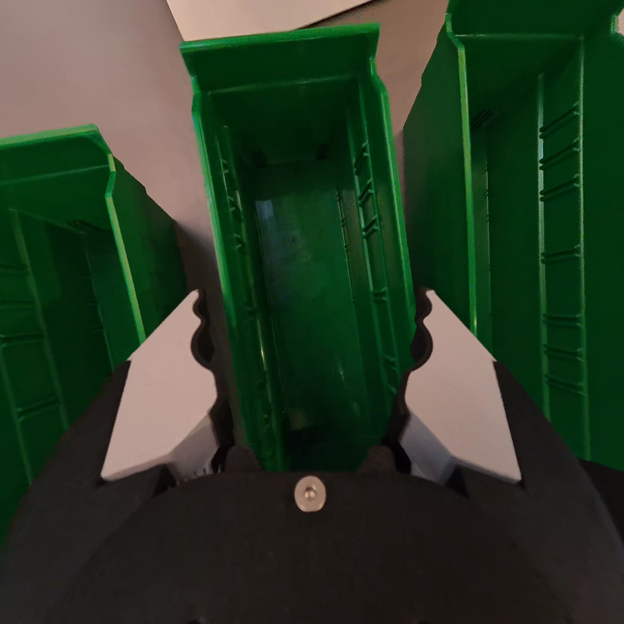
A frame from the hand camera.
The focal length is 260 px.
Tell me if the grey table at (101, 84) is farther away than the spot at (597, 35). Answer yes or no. yes
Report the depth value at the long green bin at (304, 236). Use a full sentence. The camera is separated from the long green bin at (304, 236) by 24.0 cm.
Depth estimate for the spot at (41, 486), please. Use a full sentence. Seen from the camera, the spot at (41, 486) lies at a depth of 5.4 cm.
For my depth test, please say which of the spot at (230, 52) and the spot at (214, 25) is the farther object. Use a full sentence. Comparing the spot at (230, 52) with the spot at (214, 25), the object at greater depth is the spot at (214, 25).
